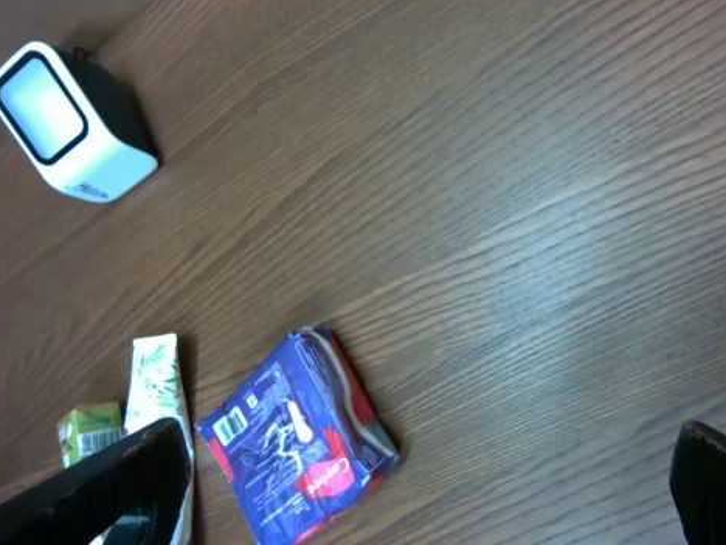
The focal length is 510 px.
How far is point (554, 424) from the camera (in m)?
0.359
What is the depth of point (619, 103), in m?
0.352
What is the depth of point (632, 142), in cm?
34.8
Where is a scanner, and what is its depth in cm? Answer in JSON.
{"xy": [72, 123], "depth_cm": 44.4}
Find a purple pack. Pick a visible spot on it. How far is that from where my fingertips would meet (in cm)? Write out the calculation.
Where the fingertips would meet: pixel (425, 448), depth ~ 9.5 cm
Purple pack: pixel (295, 437), depth ~ 36.1 cm
Forward = object depth - fingertip depth = 36.1 - 9.5 = 26.6 cm
Right of the fingertips ~ -9.4 cm
Down from the fingertips ~ 9.0 cm
Straight-line distance = sqrt(forward**2 + right**2 + down**2) = sqrt(26.6**2 + (-9.4)**2 + 9.0**2) = 29.6 cm
